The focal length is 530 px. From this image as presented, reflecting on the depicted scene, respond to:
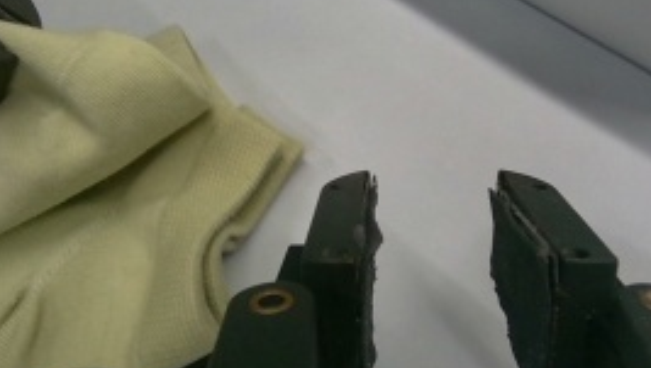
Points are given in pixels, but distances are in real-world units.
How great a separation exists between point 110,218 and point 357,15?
0.352ft

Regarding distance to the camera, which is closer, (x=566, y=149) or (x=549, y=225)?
(x=549, y=225)

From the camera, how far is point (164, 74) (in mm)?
118

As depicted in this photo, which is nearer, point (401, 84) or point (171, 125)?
point (171, 125)

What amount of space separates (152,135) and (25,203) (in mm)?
31

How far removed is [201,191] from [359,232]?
69mm

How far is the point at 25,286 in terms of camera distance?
0.418 feet

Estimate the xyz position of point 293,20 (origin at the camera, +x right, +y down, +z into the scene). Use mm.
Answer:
(-11, -59, 194)

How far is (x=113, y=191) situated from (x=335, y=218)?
8.5 cm

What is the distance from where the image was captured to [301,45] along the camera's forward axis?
7.37 inches

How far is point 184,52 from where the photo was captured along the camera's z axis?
0.580 feet

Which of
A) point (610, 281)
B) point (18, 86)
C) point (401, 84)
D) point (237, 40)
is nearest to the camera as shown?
point (610, 281)

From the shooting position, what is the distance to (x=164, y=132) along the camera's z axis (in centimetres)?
13.0

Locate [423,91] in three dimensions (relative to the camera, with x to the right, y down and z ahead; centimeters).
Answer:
(3.2, -3.0, 16.9)

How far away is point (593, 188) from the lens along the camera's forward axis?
0.141m

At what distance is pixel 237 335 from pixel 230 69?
0.452 feet

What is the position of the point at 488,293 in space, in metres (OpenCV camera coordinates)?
(0.042, 0.028, 0.132)

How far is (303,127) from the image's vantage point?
6.62 inches

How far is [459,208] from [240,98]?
0.081 m

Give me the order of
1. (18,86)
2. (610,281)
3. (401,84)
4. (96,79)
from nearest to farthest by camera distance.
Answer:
(610,281) < (96,79) < (18,86) < (401,84)

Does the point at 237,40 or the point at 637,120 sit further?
the point at 237,40

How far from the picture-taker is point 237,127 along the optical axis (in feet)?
0.495

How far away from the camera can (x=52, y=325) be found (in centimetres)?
11.9
